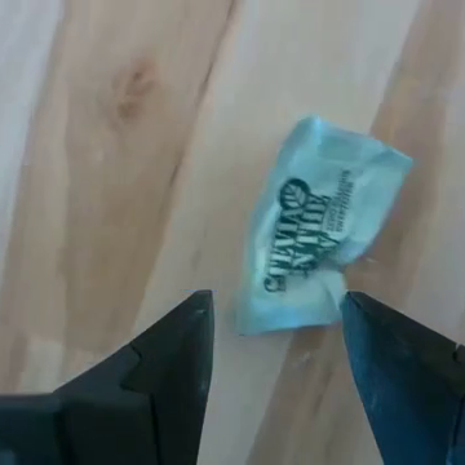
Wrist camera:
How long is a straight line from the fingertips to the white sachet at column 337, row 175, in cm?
3.7 centimeters

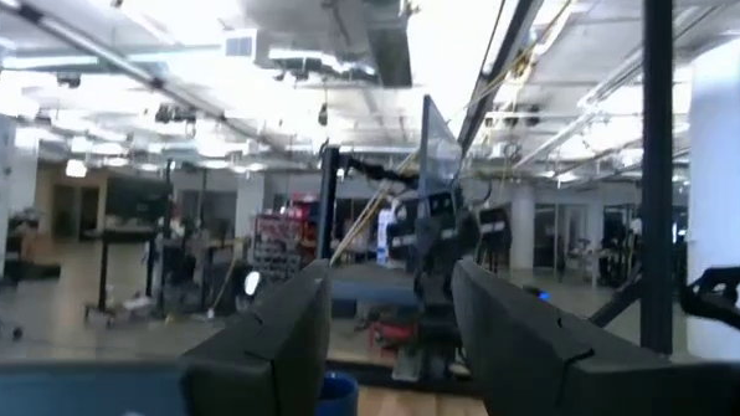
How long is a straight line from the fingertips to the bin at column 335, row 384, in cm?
44.2 centimeters

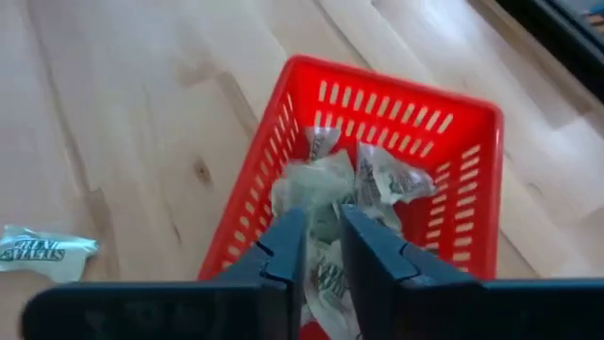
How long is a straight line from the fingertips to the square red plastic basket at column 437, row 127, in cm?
10.1 centimeters

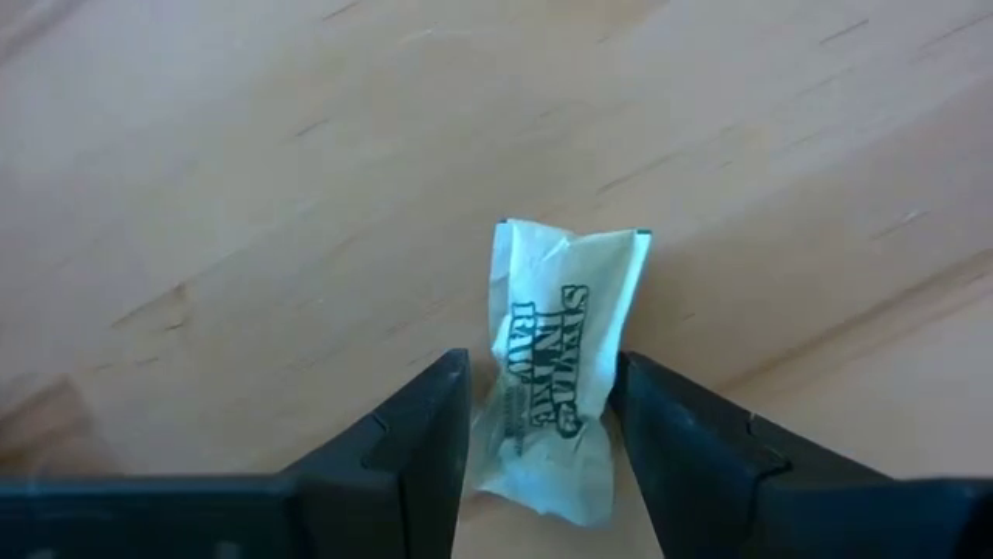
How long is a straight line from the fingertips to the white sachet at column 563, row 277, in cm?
2.9 centimeters

